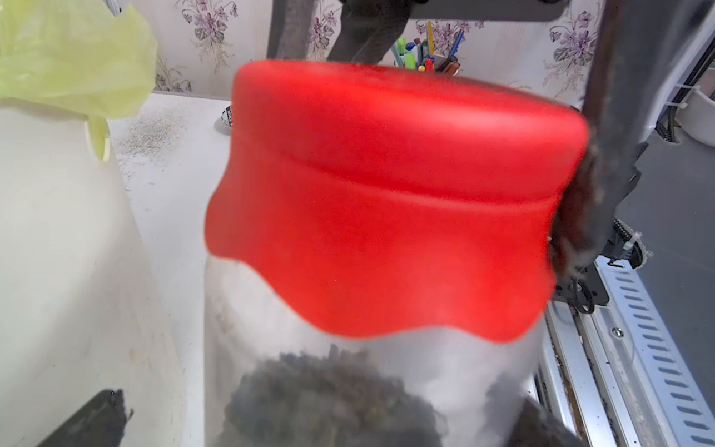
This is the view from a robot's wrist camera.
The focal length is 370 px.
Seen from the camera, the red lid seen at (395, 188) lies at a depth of 6 cm.
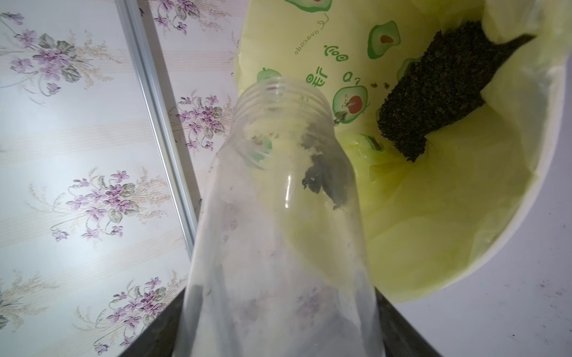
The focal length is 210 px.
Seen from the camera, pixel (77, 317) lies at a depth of 35 cm.
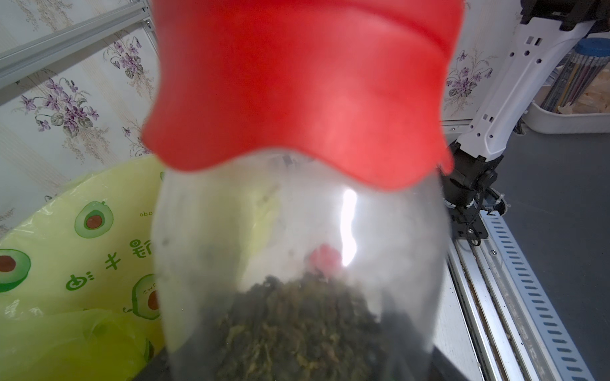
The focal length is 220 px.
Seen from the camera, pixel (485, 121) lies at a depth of 37 cm.
